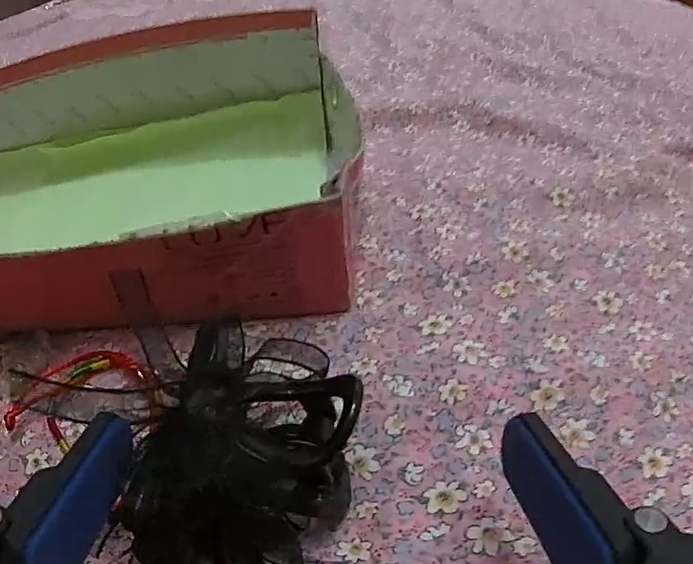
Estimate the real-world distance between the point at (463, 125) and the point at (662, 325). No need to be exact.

176 millimeters

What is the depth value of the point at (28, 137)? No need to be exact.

289 millimeters

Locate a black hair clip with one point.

(249, 471)

